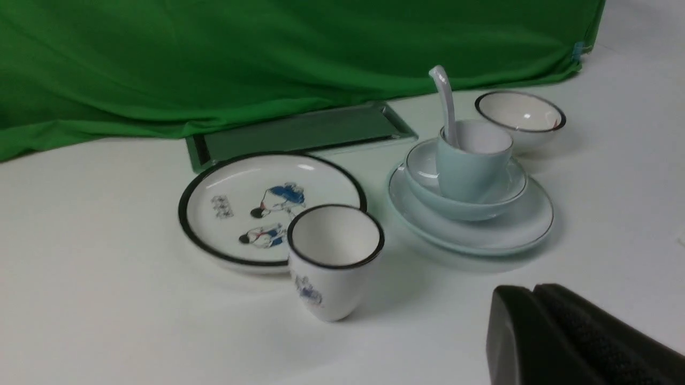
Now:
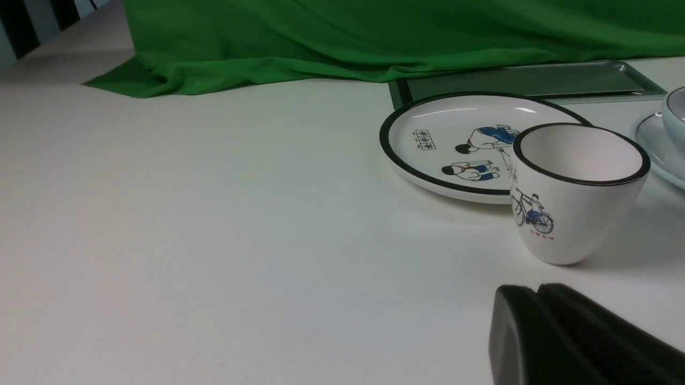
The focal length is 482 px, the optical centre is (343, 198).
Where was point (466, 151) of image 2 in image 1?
[260, 215]
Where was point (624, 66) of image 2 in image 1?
[385, 108]
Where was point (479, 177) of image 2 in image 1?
[271, 243]
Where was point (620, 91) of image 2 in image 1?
[382, 136]
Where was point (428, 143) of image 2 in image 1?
[226, 210]
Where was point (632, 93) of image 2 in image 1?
[391, 137]
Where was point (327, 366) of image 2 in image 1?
out of view
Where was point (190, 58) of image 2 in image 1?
out of view
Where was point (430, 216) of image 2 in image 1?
[231, 289]
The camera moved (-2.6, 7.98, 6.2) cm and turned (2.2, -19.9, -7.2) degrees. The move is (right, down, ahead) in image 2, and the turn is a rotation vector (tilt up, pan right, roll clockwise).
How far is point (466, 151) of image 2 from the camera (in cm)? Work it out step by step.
Same point in image 1: (260, 215)
Lens distortion: small
With the camera's turn undone = (260, 215) rotated by (-2.2, 19.9, 7.2) degrees = (426, 234)
Shift in y = 234 − 151 = 83 px
Pixels from centre = 234 − 198 = 36 px
Depth = (focal length × move down − pixels from centre × move ahead) / shift = (482 × 7.98 − 36 × 6.2) / 83 = (3846.36 − 223.2) / 83 = 3623.16 / 83 = 43.7 cm
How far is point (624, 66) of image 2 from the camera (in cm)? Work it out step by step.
Same point in image 1: (385, 108)
Lens distortion: small
With the camera's turn undone = (385, 108) rotated by (-2.2, 19.9, 7.2) degrees = (577, 137)
Shift in y = 137 − 66 = 71 px
Pixels from centre = 137 − 198 = -61 px
Depth = (focal length × move down − pixels from centre × move ahead) / shift = (482 × 7.98 − (-61) × 6.2) / 71 = (3846.36 − (-378.2)) / 71 = 4224.56 / 71 = 59.5 cm
